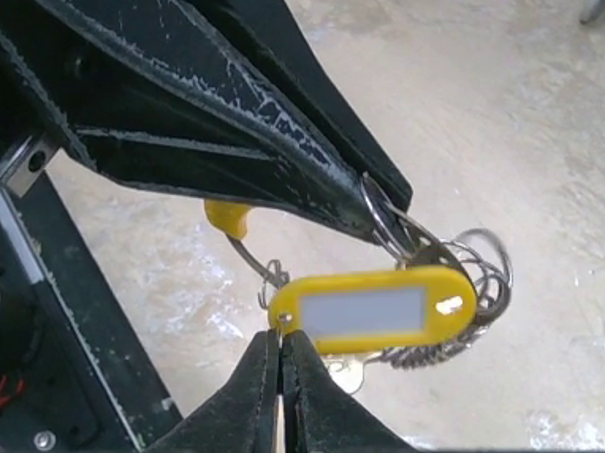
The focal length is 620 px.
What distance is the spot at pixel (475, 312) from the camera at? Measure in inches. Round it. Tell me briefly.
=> About 6 inches.
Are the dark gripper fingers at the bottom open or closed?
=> The gripper looks closed, with its fingertips together.
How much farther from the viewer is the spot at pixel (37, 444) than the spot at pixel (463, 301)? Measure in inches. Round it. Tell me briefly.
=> About 9 inches.
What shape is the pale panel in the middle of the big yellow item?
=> A rectangle
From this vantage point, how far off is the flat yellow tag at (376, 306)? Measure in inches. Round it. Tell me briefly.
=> 6 inches, roughly.
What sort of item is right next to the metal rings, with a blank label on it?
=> Tag
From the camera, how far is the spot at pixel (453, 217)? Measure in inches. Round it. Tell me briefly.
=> Looks like 18 inches.
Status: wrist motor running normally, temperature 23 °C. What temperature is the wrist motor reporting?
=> 23 °C
